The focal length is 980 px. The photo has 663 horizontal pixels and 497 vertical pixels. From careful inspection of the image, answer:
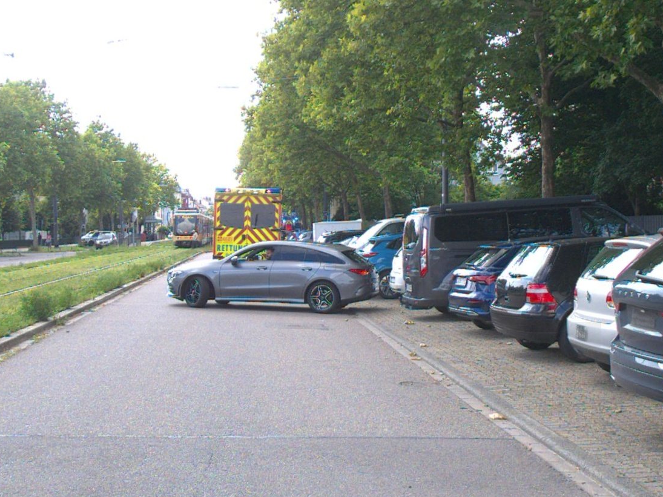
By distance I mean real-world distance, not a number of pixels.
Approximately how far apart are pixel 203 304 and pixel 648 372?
581 inches

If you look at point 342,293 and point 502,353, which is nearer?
point 502,353

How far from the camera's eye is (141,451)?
6951 millimetres

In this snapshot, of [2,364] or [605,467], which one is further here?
[2,364]

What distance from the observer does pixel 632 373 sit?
728 centimetres

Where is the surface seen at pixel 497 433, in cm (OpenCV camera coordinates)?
(134, 142, 789)

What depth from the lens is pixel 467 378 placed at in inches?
424

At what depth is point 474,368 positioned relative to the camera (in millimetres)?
11238

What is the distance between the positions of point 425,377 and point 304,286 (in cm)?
953

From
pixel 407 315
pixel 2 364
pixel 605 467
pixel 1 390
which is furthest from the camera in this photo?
pixel 407 315

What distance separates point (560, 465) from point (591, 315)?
3.28 m

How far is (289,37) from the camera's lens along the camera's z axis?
23367mm

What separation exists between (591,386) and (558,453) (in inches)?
117

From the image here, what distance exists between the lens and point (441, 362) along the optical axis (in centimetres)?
1215

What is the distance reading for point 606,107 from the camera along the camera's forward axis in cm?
3545

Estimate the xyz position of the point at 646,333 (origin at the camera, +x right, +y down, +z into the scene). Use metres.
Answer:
(2.29, 0.59, 7.13)

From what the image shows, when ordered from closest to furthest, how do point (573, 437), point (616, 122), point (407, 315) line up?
point (573, 437) < point (407, 315) < point (616, 122)

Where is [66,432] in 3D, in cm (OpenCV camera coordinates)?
(-206, 137, 759)

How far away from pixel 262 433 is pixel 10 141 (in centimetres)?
6828

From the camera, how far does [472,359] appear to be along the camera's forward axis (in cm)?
1224

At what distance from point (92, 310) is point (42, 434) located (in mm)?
11986

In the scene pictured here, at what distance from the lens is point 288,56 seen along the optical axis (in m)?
23.3

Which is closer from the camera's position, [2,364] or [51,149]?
[2,364]
